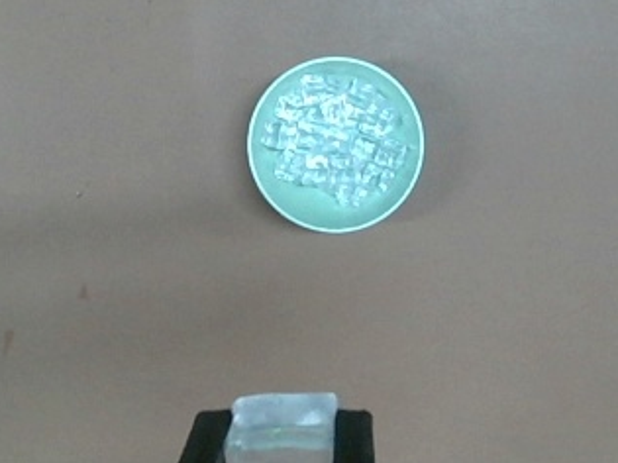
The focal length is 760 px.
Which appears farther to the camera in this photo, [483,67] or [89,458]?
[89,458]

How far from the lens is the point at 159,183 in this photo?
2.087 ft

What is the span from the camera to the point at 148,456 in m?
0.69

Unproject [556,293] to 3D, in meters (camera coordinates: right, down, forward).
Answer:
(0.210, 0.052, 0.645)

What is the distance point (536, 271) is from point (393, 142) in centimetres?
17.0

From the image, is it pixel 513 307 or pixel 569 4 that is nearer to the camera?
pixel 569 4

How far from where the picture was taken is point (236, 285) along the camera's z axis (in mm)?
652

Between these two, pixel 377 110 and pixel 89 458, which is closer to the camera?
pixel 377 110

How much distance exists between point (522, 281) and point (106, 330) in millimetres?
358

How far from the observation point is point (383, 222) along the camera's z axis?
637mm

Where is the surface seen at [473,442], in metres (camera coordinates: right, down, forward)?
(0.145, 0.184, 0.676)

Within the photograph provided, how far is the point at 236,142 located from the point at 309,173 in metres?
0.07

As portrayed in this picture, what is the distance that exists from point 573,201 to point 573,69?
0.11 metres

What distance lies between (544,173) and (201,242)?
29.3 centimetres

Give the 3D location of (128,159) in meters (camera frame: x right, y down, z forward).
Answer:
(-0.150, -0.060, 0.633)

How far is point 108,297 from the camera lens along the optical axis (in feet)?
2.16

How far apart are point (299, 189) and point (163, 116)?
128 millimetres

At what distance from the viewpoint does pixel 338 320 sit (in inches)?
25.82

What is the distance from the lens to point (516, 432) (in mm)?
672

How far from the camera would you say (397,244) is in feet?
2.10

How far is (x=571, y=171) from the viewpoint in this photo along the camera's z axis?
623 millimetres
